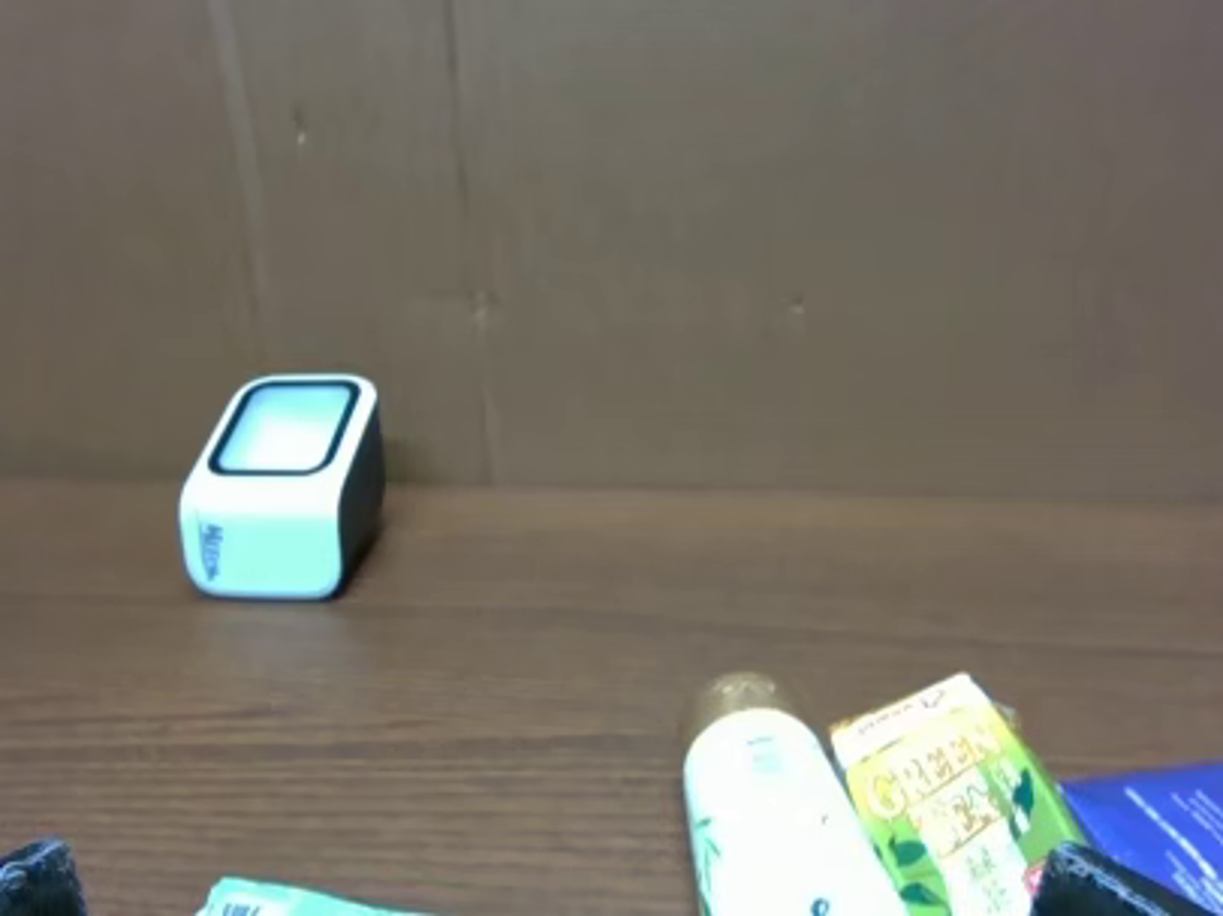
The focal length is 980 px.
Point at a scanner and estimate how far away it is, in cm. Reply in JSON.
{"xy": [281, 492], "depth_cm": 51.3}
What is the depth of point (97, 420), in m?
0.707
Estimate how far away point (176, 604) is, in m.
0.538
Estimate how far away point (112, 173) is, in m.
0.622
